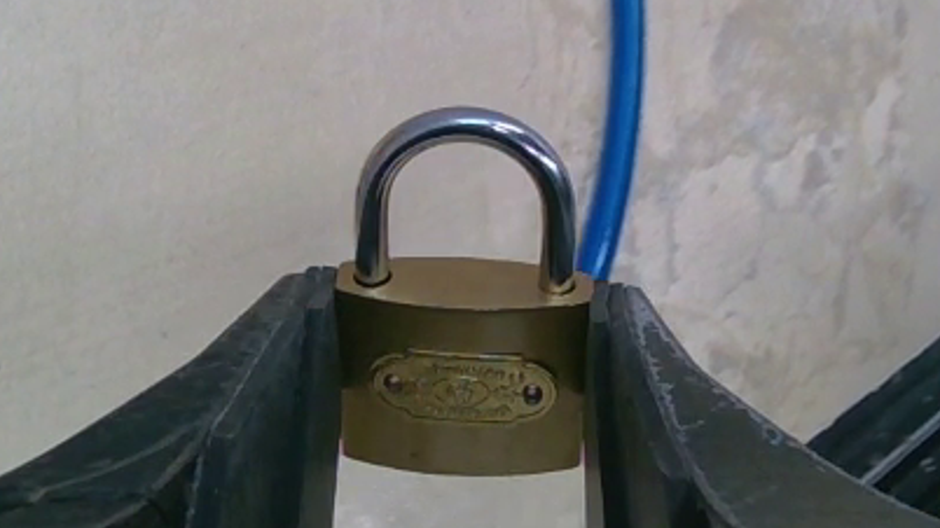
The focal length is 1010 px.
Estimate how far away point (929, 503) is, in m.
0.423
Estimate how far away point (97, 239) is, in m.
0.261
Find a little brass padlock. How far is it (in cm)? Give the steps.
Position in the image: (461, 330)
Endpoints: (335, 290), (592, 290)
Apparent size = 592 - 335 = 257 px
Physical size ≈ 3.5 cm
Distance from the camera = focal length * physical size / apparent size = 1010 * 3.5 / 257 = 13.8 cm
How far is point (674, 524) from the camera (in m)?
0.068
